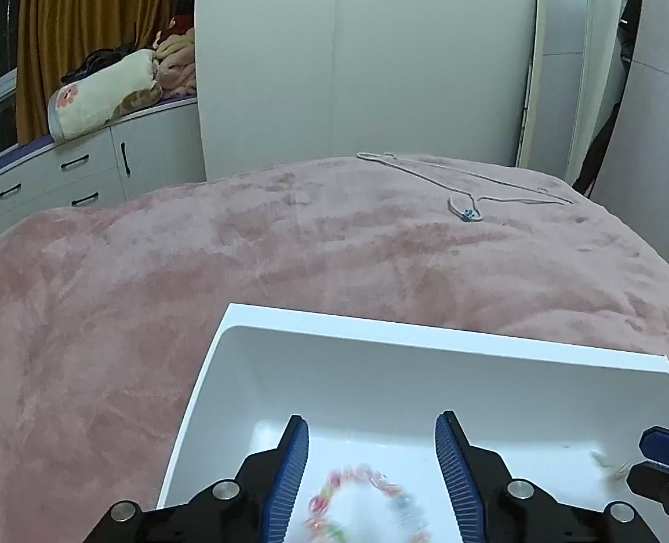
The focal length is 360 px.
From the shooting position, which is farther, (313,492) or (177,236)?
(177,236)

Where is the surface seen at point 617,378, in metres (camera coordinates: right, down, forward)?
(0.171, 0.058, 0.158)

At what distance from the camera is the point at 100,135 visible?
1060mm

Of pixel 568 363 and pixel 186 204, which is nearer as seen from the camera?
pixel 568 363

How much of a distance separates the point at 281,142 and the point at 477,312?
35.62 inches

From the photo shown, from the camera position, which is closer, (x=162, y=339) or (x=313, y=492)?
(x=313, y=492)

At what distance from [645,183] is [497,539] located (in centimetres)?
184.2

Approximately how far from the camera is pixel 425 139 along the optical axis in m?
1.224

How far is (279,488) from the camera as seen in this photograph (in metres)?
0.077

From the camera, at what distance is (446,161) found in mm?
618

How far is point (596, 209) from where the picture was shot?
20.58 inches

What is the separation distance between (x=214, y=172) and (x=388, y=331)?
1.004m

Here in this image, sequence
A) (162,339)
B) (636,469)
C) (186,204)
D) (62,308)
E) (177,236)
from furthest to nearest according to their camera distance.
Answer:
(186,204)
(177,236)
(62,308)
(162,339)
(636,469)

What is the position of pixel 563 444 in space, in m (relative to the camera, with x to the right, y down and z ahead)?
(0.175, 0.126, 0.206)

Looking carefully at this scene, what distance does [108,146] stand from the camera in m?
1.100

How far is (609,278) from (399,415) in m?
0.366

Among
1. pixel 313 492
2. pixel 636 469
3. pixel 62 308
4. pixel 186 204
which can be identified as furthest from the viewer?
pixel 186 204

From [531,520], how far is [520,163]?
1.565 meters

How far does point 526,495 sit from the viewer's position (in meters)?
0.060

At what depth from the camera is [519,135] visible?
130.2cm

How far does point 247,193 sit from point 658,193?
169.3 centimetres

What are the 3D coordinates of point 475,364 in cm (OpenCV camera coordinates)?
(7.1, 4.6, 16.6)

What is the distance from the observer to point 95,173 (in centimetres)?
113.6
